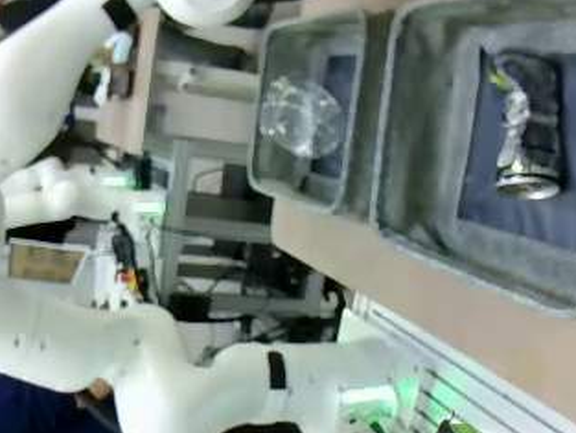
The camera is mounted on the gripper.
Let me know the depth of pixel [197, 225]. Answer in inches. Digits only.
83.3
How much distance separates the camera from pixel [505, 363] (inches)? Digits only.
21.9
What's the depth of pixel [506, 76] in this frame (inches)? Digits only.
20.4
